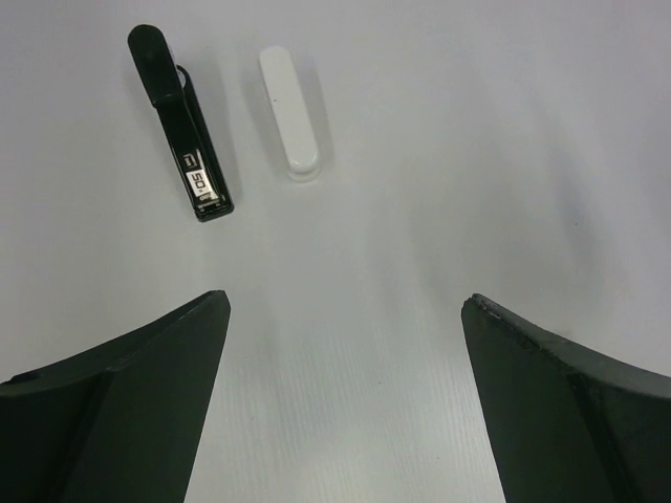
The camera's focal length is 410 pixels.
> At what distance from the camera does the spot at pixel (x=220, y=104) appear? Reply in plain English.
The z-distance from the camera to the spot at pixel (x=220, y=104) is 0.372 meters.
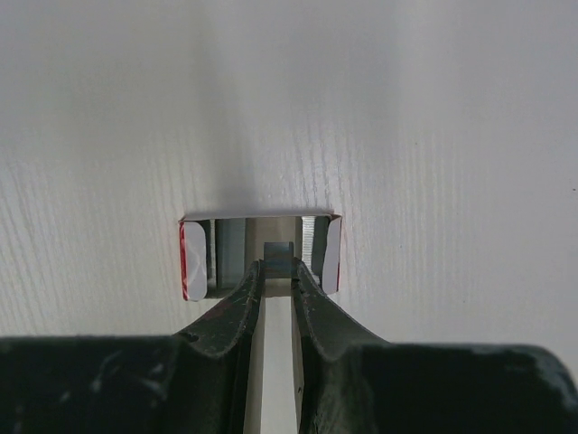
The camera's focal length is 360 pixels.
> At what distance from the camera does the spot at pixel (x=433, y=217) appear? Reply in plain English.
The z-distance from the camera to the spot at pixel (x=433, y=217) is 0.178 meters.
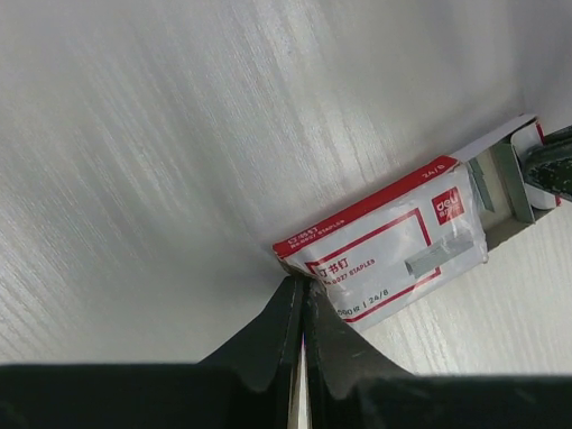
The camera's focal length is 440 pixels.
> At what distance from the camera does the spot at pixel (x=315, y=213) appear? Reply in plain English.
The z-distance from the camera to the spot at pixel (x=315, y=213) is 0.144 meters.
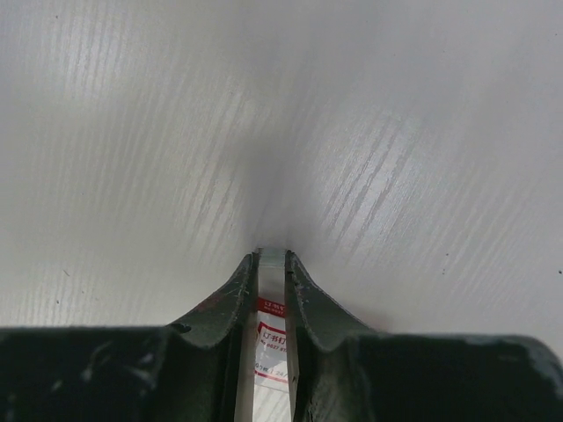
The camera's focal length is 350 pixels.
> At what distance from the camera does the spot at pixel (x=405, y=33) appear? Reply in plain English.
The z-distance from the camera to the spot at pixel (x=405, y=33) is 0.120 meters.
